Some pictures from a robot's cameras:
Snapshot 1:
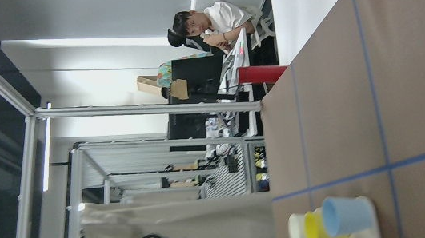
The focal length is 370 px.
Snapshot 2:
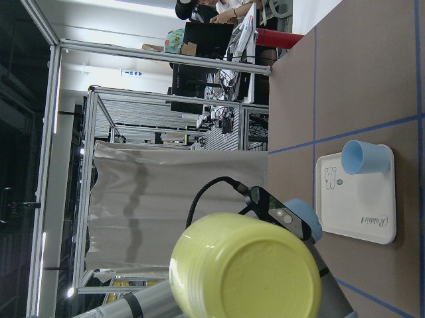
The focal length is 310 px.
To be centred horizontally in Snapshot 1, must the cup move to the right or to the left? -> left
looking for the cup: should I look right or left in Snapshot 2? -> right
